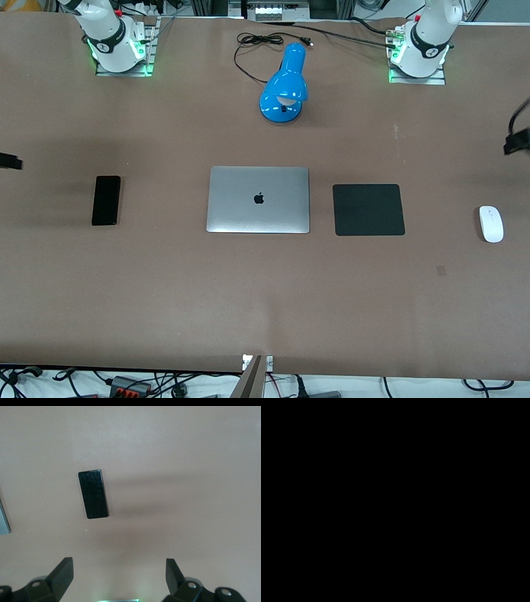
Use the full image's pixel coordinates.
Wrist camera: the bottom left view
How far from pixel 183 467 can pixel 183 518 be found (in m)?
0.171

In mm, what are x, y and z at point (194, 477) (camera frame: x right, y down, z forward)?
(201, -85, 497)

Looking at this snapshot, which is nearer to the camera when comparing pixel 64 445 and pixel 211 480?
pixel 64 445

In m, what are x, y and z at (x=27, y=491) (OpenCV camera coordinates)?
(-0.341, -0.044, 0.511)

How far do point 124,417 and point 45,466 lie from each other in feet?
0.929

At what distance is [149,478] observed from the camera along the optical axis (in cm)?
49.9

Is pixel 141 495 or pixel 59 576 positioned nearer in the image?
pixel 59 576

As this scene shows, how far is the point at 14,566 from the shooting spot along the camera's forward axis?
60.2cm

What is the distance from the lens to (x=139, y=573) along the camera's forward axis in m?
0.610

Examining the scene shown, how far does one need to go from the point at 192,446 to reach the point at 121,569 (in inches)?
19.44

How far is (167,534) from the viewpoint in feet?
1.828

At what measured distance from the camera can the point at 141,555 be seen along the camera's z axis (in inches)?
22.99

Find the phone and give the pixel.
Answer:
(118, 600)

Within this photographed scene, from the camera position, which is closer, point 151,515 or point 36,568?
point 151,515

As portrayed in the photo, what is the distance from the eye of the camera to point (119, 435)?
46.0 centimetres

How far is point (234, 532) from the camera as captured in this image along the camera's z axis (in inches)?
21.84

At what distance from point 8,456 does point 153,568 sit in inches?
24.22

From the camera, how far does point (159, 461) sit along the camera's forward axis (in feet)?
1.581
